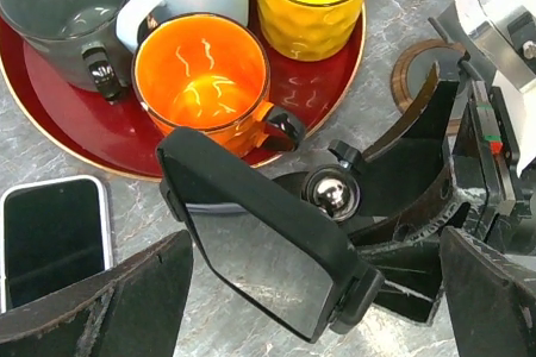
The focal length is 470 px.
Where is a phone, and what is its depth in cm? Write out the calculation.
Location: (54, 221)
Endpoints: (0, 247), (109, 236)
Size in the image = √((109 − 0)² + (247 − 236)²) = 110 px
True size ≈ 7.7 cm
Depth = focal length × true size ÷ size in the image = 470 × 7.7 ÷ 110 = 32.9 cm
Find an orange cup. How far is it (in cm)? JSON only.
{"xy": [201, 67], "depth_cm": 37.0}
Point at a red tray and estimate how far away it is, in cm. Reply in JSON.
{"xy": [114, 138], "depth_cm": 37.3}
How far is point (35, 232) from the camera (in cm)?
34.1
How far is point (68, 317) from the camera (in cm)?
8.2
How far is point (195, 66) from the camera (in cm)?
36.6
